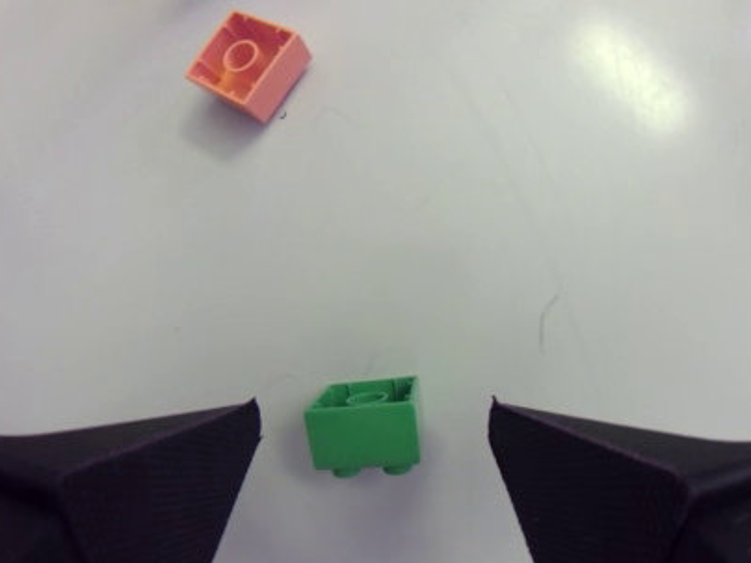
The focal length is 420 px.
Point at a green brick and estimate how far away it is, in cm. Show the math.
Position in the image: (367, 426)
Endpoints: (307, 431), (417, 423)
Apparent size = sqrt((417 - 307)**2 + (431 - 423)**2) = 110 px
Physical size ~ 3.1 cm
Depth = focal length * physical size / apparent size = 420 * 3.1 / 110 = 11.8 cm
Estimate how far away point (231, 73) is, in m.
0.124
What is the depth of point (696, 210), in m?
0.124
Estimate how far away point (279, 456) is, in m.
0.153
